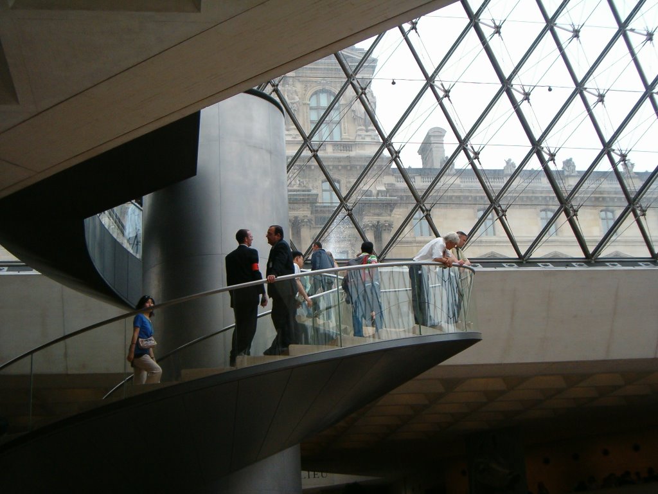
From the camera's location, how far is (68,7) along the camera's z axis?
6.05 m

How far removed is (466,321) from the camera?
11.7 meters

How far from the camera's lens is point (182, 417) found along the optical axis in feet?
31.5

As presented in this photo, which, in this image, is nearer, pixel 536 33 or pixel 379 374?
pixel 379 374

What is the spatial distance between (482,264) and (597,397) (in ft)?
22.7

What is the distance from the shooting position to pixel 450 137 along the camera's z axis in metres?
22.3

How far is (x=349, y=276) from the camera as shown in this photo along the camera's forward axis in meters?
10.6

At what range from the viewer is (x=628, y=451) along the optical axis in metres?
28.2

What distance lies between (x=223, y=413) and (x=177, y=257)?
418 cm

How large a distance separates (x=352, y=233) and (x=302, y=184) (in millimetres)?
2041

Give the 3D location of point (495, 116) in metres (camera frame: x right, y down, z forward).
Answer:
(5.16, -4.06, 22.66)

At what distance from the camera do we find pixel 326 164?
21453 millimetres

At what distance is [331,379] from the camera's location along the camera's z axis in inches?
397

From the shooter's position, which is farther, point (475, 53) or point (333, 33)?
point (475, 53)

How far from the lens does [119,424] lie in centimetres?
957

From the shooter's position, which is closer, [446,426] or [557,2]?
[557,2]

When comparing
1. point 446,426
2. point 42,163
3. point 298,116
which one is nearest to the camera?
point 42,163

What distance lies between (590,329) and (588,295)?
2.96 ft

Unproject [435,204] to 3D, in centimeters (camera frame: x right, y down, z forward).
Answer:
(319, -128, 2189)

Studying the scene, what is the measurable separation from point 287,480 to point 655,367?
493 inches

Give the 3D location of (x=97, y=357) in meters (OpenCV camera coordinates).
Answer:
(-3.19, 1.52, 10.08)

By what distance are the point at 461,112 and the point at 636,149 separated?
5.85 m

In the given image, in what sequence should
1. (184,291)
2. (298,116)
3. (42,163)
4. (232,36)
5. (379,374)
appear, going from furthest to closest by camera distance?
(298,116) → (184,291) → (379,374) → (42,163) → (232,36)
